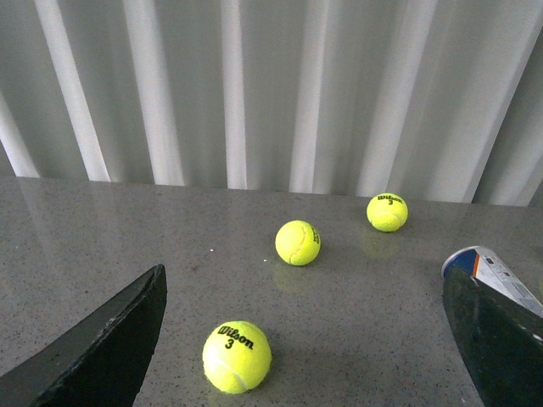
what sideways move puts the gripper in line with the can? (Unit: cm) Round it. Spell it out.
Right by twenty-two centimetres.

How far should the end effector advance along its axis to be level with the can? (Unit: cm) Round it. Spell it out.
Twenty-one centimetres.

